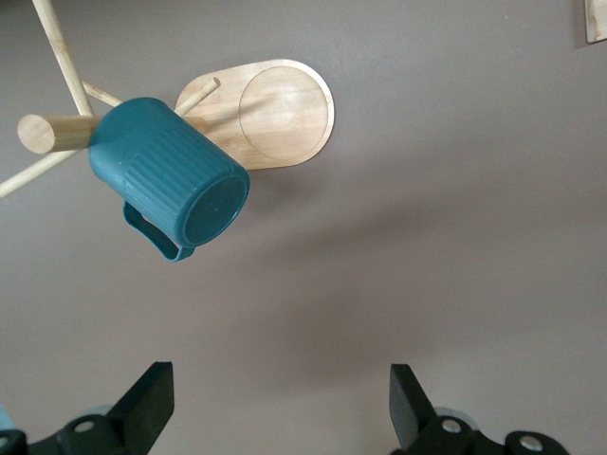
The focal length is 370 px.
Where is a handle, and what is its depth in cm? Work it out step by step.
Location: (172, 251)
Edge pixels: (123, 214), (185, 257)
Size in the image = √((185 - 123)² + (257 - 214)²) = 75 px
Actual size ≈ 6.8 cm
Distance = focal length · actual size / size in the image = 370 · 6.8 / 75 = 33.5 cm
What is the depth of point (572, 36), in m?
0.442
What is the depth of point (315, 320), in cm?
58.1
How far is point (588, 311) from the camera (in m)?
0.540
